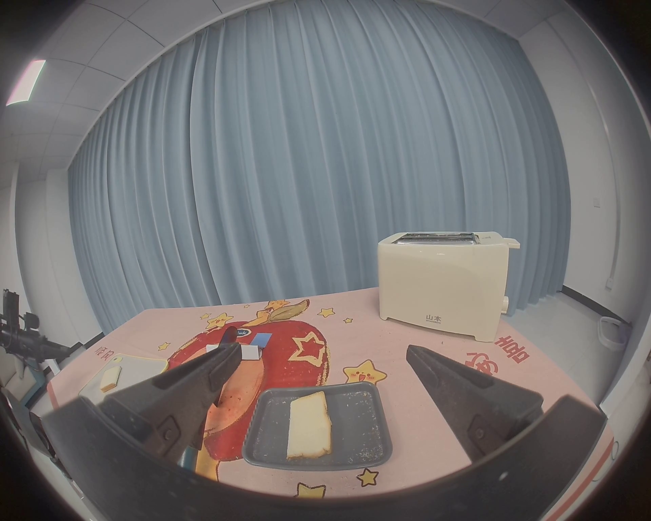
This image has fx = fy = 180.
Question: Work out how far point x=473, y=179 is from the camera's viewpoint.
Answer: Somewhere near 820 mm.

Question: What is the Euclidean distance between point x=473, y=179 and point x=178, y=204?
Answer: Looks like 1885 mm.

Question: What's the range from the camera to point x=479, y=223?
Answer: 881 mm from the camera.

Question: I'm wondering how far point x=324, y=406 is from point x=191, y=220.
Answer: approx 1222 mm

Question: Compared with point x=191, y=220, is point x=279, y=415 farther from the camera?
Answer: No

Question: Of the two, point x=324, y=406 and point x=178, y=204, which is closest to the camera?
Answer: Should be point x=324, y=406.

